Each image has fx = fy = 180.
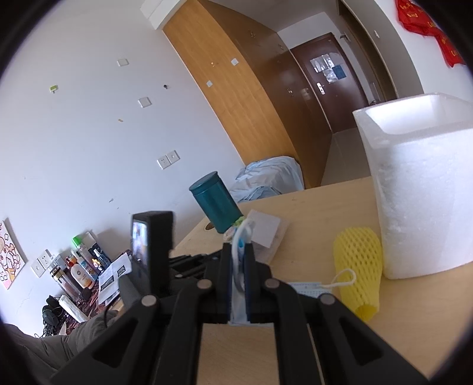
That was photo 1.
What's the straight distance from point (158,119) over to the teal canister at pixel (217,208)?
116cm

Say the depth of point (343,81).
250cm

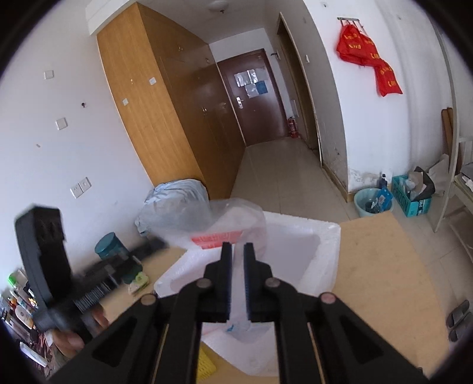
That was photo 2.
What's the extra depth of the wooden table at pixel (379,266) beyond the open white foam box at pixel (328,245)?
8cm

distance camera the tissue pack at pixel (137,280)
41cm

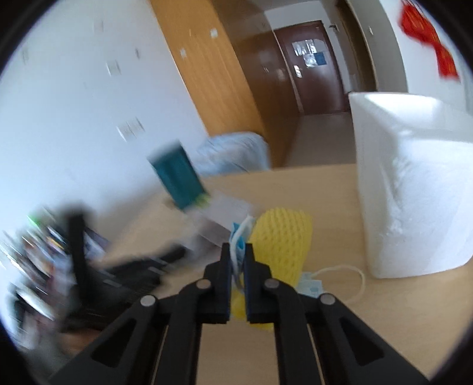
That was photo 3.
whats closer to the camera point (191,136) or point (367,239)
point (367,239)

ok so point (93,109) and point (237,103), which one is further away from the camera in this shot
point (237,103)

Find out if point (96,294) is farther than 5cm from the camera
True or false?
true

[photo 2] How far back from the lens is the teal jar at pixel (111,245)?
39cm

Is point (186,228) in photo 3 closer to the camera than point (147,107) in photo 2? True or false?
true

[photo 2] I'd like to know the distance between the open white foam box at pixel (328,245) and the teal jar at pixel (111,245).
49cm

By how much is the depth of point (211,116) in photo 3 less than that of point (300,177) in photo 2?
50cm

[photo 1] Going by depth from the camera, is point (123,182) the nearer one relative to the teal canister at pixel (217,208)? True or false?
false

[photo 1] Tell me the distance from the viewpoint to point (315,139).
210cm

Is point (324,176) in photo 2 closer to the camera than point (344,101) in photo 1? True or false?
true

